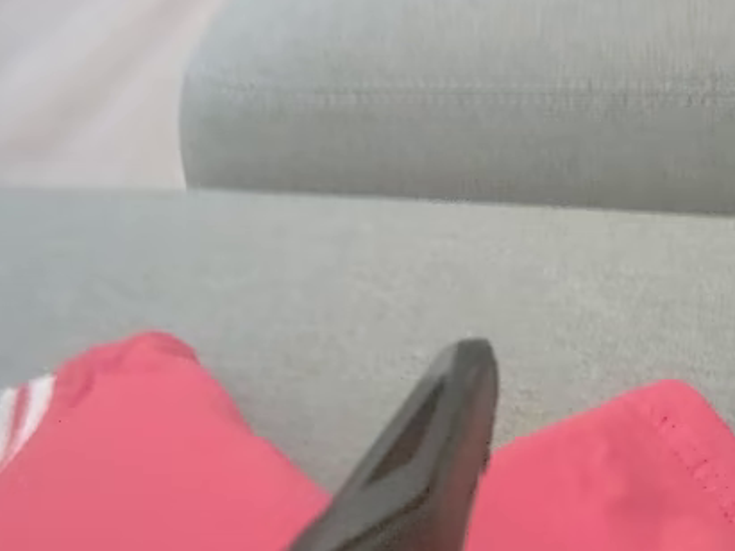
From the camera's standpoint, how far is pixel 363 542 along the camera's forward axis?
0.084 metres

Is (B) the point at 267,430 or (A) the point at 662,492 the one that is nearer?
(A) the point at 662,492

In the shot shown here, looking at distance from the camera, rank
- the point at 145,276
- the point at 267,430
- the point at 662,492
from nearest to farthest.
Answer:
the point at 662,492 < the point at 267,430 < the point at 145,276

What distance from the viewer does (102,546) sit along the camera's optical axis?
0.229m

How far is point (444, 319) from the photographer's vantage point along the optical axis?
303 mm

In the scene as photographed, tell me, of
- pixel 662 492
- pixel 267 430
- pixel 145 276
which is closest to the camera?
pixel 662 492

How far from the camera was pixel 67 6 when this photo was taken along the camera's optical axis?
5.111 ft

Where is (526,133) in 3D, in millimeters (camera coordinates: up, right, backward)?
(76, 82, -471)

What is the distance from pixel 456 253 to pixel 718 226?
0.100 metres

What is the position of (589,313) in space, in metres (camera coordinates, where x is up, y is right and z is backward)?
(-0.013, 0.071, -0.287)

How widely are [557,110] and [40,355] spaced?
0.852 feet

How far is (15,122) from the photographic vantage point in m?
1.324

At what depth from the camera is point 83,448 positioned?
0.258 m

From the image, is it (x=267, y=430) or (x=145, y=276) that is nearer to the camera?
(x=267, y=430)

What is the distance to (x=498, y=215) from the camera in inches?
14.09

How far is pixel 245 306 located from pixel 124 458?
97 mm

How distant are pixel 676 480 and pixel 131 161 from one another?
3.417 feet

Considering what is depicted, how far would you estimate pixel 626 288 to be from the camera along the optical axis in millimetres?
292

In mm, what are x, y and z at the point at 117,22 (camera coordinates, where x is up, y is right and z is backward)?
(370, -347, -1468)

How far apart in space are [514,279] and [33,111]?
1140 millimetres

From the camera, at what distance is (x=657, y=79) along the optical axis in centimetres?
43.5

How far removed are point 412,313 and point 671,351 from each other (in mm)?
92
